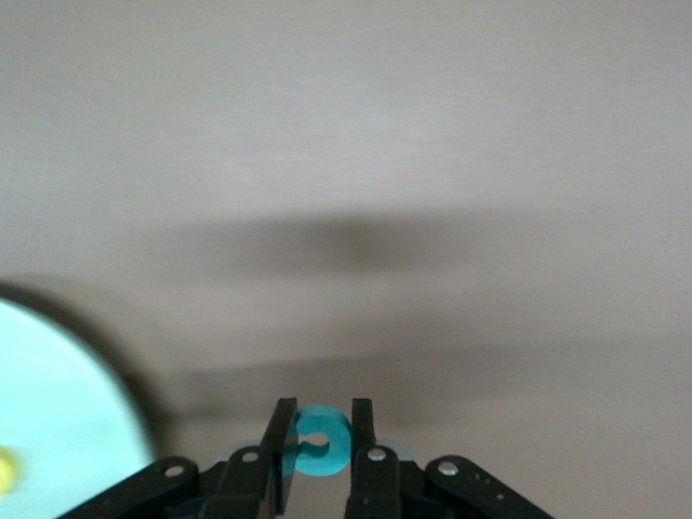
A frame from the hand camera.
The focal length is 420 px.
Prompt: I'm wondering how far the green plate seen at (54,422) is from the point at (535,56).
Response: 0.295 metres

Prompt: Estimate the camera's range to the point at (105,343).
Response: 0.212 metres

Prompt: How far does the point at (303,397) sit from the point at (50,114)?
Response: 0.183 metres

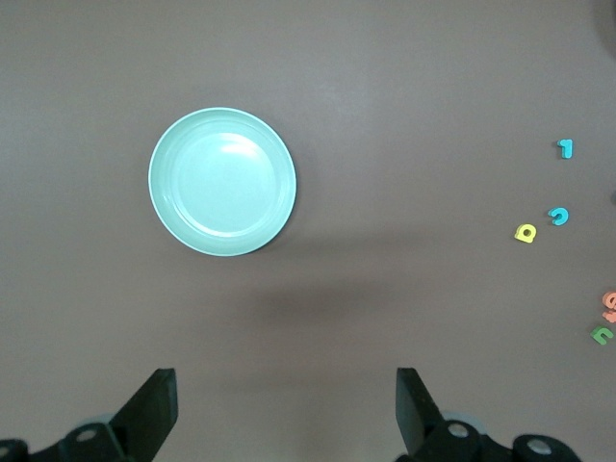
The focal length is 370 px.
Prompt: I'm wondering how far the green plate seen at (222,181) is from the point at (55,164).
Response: 0.238 metres

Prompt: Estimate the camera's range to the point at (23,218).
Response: 0.533 metres

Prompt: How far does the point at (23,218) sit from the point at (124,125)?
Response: 0.205 metres

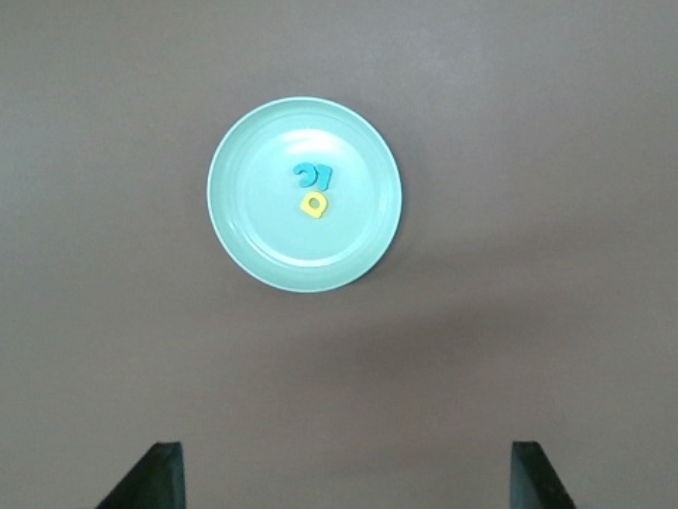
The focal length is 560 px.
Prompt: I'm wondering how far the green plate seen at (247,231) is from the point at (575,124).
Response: 0.356 metres

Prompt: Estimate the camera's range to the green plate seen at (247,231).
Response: 0.594 metres

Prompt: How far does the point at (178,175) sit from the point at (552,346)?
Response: 0.442 metres

